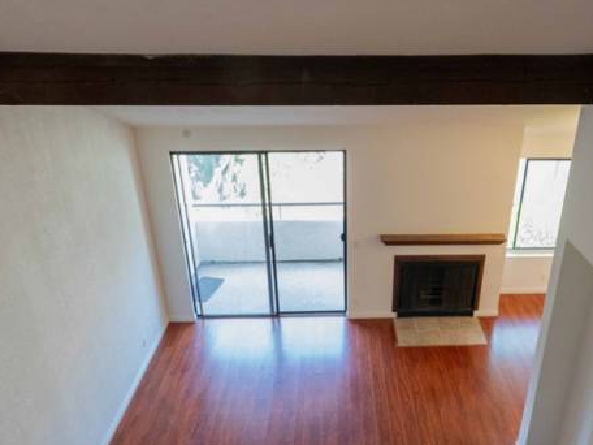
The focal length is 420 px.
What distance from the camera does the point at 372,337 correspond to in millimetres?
4846

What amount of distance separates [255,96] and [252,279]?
14.3 feet

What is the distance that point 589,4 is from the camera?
4.50ft

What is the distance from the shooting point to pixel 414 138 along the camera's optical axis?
14.8 ft

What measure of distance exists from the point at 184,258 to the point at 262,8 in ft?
13.2

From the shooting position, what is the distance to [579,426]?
8.57 ft

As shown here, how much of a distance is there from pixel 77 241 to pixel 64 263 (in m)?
0.24

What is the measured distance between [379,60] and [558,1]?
83cm

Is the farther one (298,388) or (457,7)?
(298,388)

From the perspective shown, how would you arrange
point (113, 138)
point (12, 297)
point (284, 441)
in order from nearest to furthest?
1. point (12, 297)
2. point (284, 441)
3. point (113, 138)

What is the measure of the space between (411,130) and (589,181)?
103 inches

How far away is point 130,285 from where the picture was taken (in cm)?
438

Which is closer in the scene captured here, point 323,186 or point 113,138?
point 113,138

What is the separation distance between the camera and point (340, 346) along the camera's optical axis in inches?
186

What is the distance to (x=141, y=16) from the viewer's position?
5.41ft

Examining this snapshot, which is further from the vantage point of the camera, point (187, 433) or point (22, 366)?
point (187, 433)

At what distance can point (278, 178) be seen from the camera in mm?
5071

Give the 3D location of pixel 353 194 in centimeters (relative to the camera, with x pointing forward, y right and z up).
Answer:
(478, 67, 30)

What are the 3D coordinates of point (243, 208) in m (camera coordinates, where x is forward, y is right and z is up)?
(5.27, -0.59, 0.14)

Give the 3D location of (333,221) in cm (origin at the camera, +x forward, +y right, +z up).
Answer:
(606, 57, -1)

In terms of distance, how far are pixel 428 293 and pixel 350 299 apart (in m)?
0.99

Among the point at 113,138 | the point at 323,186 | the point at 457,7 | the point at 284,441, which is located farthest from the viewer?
the point at 323,186

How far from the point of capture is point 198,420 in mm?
3830
